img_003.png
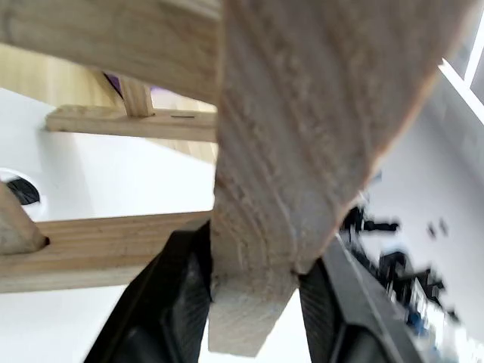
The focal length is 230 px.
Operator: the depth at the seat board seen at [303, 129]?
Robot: 4.4 centimetres from the camera.
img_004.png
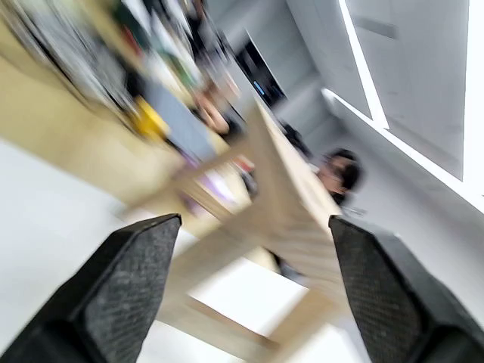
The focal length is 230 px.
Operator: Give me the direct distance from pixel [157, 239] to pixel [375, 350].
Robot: Somewhere around 7.4 centimetres.
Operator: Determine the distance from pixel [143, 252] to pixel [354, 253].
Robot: I'd say 6.7 centimetres.
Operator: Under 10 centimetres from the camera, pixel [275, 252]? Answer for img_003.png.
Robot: yes
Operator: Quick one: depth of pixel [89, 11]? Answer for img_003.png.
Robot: I'd say 6.1 centimetres.
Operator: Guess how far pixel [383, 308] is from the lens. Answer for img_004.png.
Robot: It's about 6.1 centimetres away.
